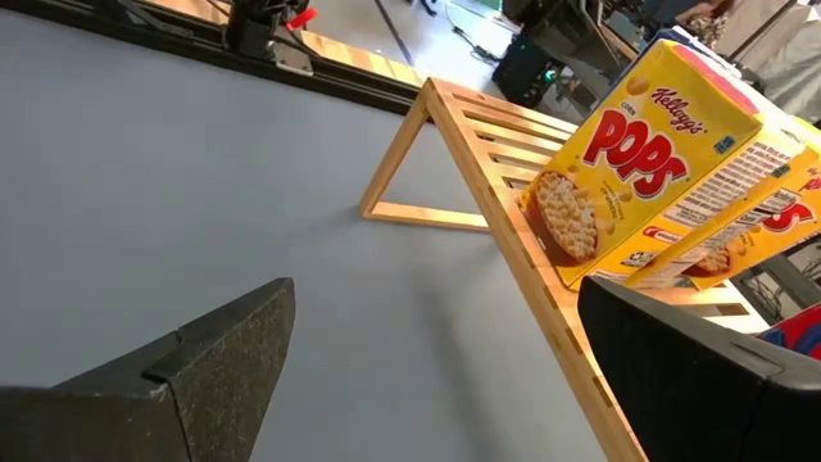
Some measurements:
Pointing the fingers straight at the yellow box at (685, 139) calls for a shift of 11.7 centimetres to the right and 2.7 centimetres up.
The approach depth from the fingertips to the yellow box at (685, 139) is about 9.5 centimetres.
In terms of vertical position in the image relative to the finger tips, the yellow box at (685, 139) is further up.
